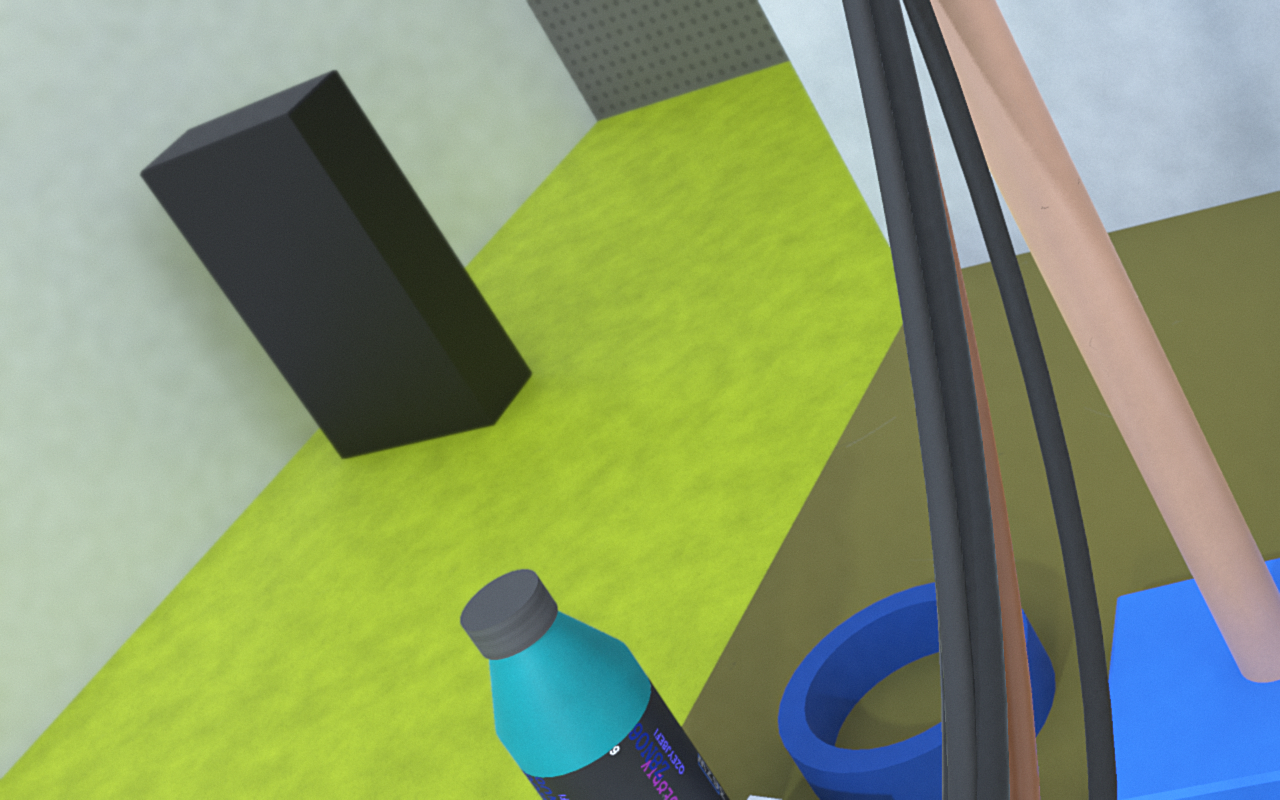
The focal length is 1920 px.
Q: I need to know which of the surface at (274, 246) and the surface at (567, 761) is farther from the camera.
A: the surface at (274, 246)
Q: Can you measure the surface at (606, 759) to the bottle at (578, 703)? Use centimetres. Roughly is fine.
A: around 2 centimeters
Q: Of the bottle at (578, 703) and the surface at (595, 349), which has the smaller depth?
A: the bottle at (578, 703)
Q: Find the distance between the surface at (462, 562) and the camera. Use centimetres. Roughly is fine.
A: around 275 centimeters
